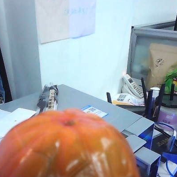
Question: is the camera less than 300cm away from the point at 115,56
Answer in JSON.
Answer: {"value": true}

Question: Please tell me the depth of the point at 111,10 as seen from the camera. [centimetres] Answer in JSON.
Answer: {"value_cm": 91.4}

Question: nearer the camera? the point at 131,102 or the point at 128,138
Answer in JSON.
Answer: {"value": "point at 128,138"}

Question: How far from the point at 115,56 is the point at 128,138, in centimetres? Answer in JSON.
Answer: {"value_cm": 70.2}

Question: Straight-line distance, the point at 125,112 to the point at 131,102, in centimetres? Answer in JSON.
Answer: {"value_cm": 58.1}

